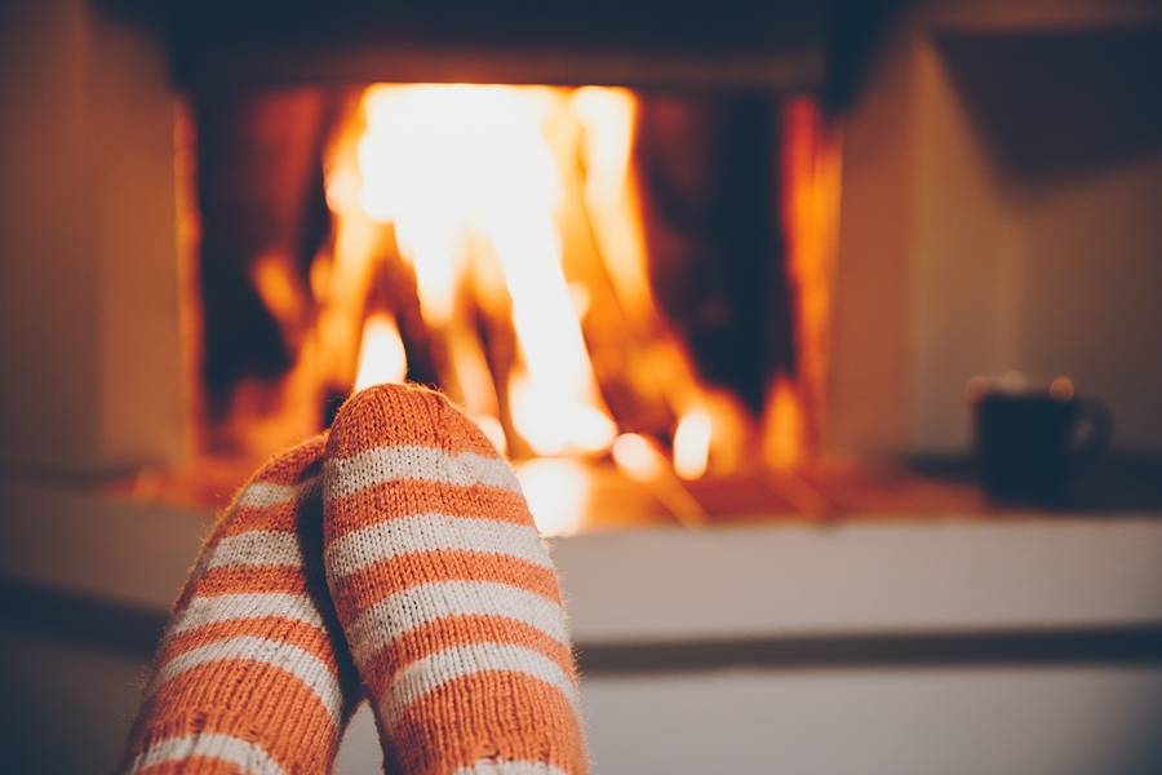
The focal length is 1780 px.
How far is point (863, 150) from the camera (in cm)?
162.2
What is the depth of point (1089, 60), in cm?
158.7
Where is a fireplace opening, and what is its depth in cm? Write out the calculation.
Location: (520, 279)
Endpoints: (190, 233), (825, 315)
Size in the image = √((825 − 190)² + (315 − 233)²) = 640 px
Physical size ≈ 60.1 cm
Distance = focal length × physical size ÷ size in the image = 1780 × 60.1 ÷ 640 = 167.2 cm
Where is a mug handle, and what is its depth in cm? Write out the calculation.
Location: (1091, 430)
Endpoints: (1086, 464), (1095, 398)
Size in the image = √((1095 − 1086)² + (464 − 398)²) = 67 px
Physical size ≈ 5.5 cm
Distance = focal length × physical size ÷ size in the image = 1780 × 5.5 ÷ 67 = 146.1 cm
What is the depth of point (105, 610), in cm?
146.4
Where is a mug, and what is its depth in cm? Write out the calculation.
Location: (1037, 438)
Endpoints: (976, 456), (1112, 417)
Size in the image = √((1112 − 976)² + (456 − 417)²) = 141 px
Physical size ≈ 11.6 cm
Distance = focal length × physical size ÷ size in the image = 1780 × 11.6 ÷ 141 = 146.4 cm
